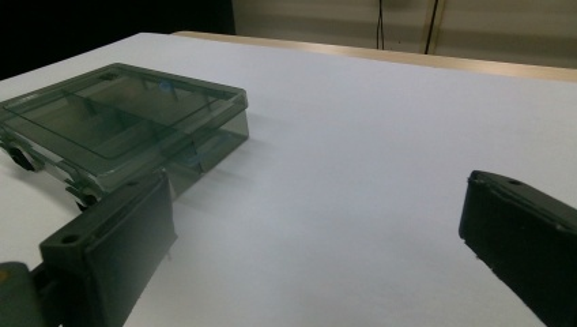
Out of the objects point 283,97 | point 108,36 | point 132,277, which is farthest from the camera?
point 108,36

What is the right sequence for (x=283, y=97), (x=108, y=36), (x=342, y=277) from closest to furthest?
(x=342, y=277), (x=283, y=97), (x=108, y=36)

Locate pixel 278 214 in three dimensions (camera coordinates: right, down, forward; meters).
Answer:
(-0.007, 0.035, 0.202)

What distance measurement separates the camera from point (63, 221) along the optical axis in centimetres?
21.2

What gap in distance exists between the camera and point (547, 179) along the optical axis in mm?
206

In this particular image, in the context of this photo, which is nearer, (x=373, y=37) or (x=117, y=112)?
(x=117, y=112)

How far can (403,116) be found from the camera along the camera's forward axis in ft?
0.939

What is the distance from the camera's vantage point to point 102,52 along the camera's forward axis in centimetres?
54.5

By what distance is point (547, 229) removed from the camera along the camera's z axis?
63mm

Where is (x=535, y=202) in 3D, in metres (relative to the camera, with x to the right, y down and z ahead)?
(0.057, 0.009, 0.068)

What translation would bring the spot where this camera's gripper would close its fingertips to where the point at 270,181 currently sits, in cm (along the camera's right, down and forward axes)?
(-2.2, 0.8, 11.6)

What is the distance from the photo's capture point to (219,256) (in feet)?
0.588

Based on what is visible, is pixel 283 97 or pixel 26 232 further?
pixel 283 97

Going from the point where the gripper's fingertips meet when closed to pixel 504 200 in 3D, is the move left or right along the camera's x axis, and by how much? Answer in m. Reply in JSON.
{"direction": "right", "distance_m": 0.044}

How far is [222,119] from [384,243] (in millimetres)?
149

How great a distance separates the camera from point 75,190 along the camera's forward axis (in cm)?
19.1

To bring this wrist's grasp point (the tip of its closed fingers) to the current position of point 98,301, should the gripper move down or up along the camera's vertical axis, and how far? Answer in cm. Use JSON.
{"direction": "down", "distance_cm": 2.1}

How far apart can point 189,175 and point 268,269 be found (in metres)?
0.098

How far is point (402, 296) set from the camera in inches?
5.96

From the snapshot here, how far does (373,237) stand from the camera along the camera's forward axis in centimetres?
18.1

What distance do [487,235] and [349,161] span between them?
16.3 centimetres

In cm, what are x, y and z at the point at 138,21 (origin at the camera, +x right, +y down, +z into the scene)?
(-51.4, -48.7, 100.9)

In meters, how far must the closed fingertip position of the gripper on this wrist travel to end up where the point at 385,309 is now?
0.085

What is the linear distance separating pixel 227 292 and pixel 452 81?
0.325 m

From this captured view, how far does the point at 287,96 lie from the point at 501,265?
289 mm

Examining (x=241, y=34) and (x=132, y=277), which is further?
(x=241, y=34)

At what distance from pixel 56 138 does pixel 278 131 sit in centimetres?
17.3
